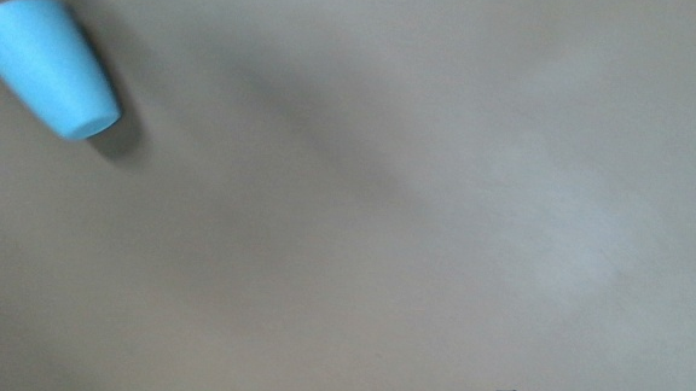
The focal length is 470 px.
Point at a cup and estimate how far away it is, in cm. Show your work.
Pixel: (56, 65)
Opposite edges: (12, 90), (89, 44)
Size in pixels = √((89 - 12)² + (90 - 44)²) = 90 px
Real size ≈ 7.6 cm
Distance = focal length × real size / size in pixels = 470 × 7.6 / 90 = 39.7 cm
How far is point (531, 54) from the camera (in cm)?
41.3
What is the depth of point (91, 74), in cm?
42.2
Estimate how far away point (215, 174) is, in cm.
46.2
